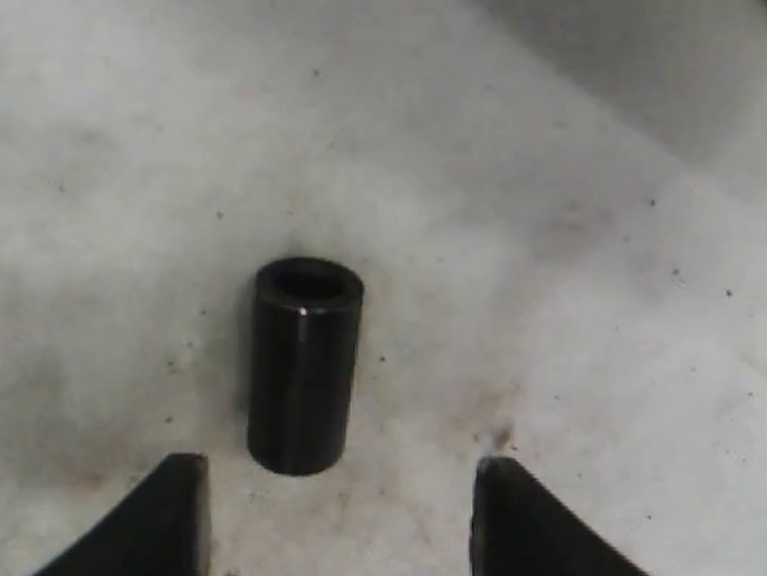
What would the black sleeve measure tip to tip, in centimetres? Round it. Answer in JSON.
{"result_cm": 4}
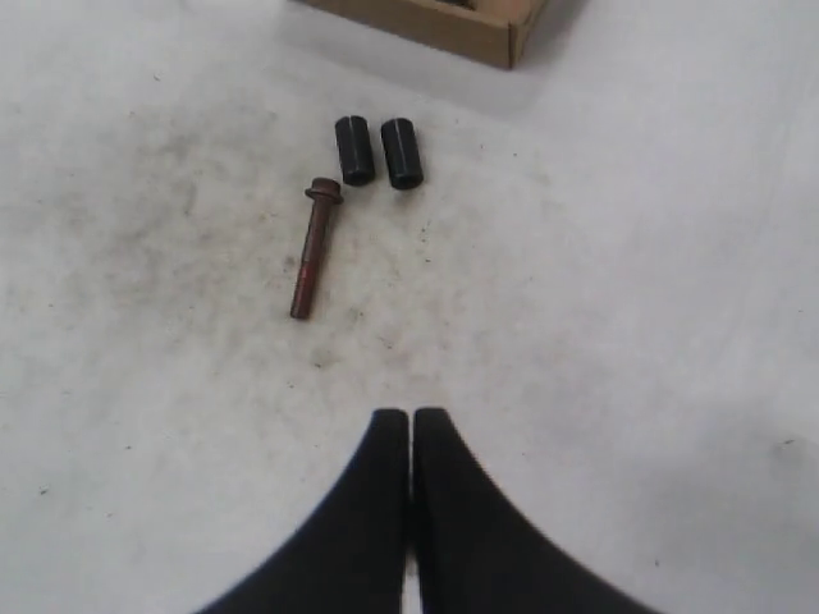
What would the sleeve measure tip to tip, in centimetres? Round it. Answer in JSON.
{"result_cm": 4}
